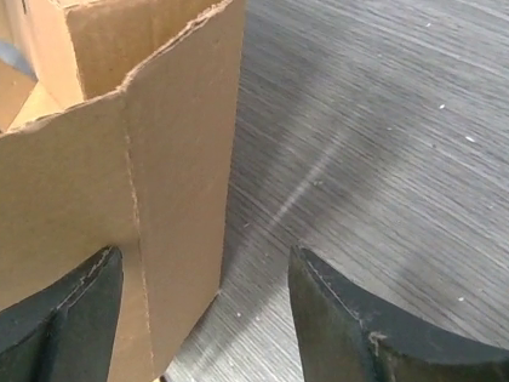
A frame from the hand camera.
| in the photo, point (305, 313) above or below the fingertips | below |
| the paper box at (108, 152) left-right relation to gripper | left |
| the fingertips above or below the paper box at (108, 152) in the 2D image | below |
